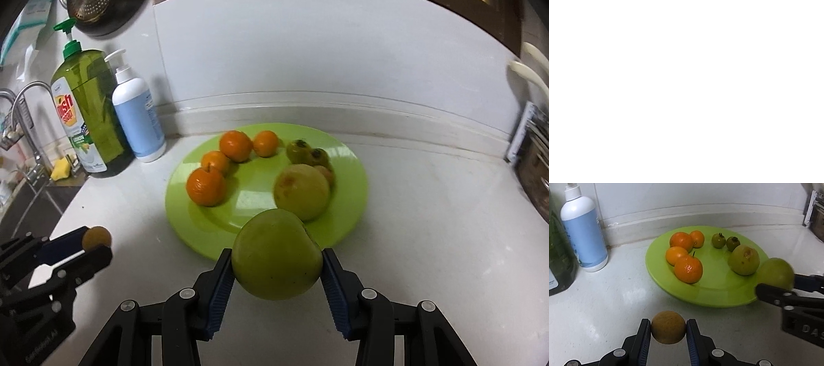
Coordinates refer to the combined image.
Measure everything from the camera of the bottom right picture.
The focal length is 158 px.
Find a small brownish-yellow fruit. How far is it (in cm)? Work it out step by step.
Location: (668, 330)
Edge pixels: (668, 310), (668, 344)
Span in pixels = 344 - 310 = 34 px
Actual span ≈ 2.6 cm
Depth = focal length × actual span / span in pixels = 158 × 2.6 / 34 = 12.1 cm
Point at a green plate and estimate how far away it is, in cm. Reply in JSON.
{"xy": [711, 294], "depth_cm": 20.5}
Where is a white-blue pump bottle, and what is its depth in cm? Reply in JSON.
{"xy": [582, 229], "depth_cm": 20.6}
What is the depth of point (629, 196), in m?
0.278
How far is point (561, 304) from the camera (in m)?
0.216
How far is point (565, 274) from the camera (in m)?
0.230
